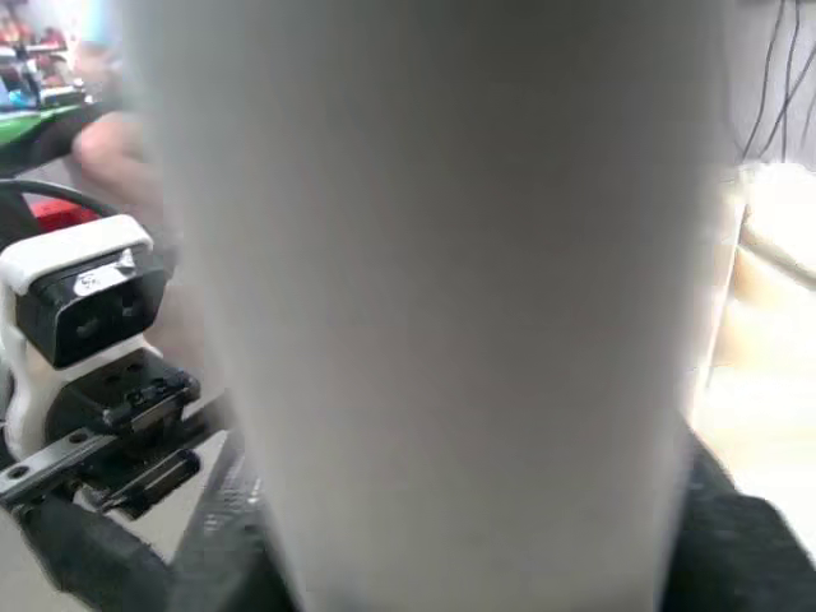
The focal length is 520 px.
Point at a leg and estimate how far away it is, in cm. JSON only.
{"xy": [434, 293], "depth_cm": 4.8}
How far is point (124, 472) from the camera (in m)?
0.195
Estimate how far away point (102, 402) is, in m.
0.189
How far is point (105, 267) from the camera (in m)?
0.181
